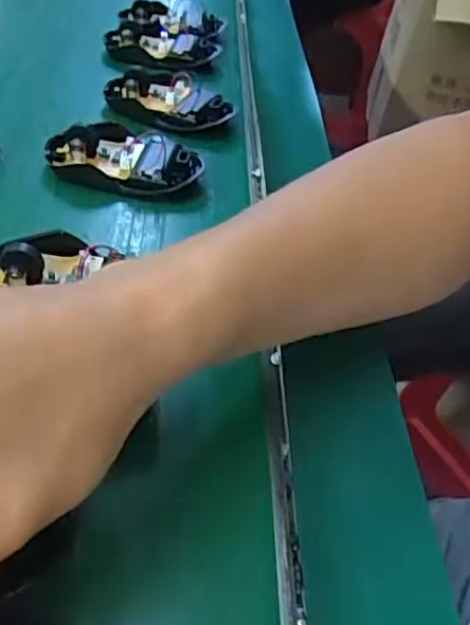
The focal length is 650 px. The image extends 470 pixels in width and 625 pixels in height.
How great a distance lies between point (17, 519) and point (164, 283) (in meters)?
0.077

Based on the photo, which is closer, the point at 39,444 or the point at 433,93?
the point at 39,444

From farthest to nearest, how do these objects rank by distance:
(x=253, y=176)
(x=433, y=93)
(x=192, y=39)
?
1. (x=433, y=93)
2. (x=192, y=39)
3. (x=253, y=176)

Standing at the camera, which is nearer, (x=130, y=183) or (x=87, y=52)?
(x=130, y=183)

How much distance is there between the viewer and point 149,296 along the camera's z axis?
18.5 cm

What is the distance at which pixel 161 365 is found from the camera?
178 millimetres

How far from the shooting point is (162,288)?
189mm

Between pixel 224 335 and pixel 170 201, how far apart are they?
195 mm

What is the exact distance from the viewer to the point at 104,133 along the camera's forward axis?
40.8cm

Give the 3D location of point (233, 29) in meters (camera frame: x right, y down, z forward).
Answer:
(-0.002, -0.257, 0.593)

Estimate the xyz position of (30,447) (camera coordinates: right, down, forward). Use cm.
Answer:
(-4.9, 3.2, 15.0)

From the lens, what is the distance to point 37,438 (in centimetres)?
15.0

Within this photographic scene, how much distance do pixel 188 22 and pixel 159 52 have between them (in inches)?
3.69

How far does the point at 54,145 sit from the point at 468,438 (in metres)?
1.127

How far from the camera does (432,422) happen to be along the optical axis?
1.008 metres

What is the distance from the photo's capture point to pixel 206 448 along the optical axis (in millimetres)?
260

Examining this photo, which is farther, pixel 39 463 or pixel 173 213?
pixel 173 213

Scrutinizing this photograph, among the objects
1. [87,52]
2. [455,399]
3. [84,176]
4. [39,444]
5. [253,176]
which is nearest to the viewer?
[39,444]

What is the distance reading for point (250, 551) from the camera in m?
0.250

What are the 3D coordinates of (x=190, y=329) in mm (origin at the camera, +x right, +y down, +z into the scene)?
(-13, 5, 187)

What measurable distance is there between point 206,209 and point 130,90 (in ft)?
0.454

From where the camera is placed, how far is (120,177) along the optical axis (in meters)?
0.389

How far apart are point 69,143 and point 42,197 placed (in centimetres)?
3.9
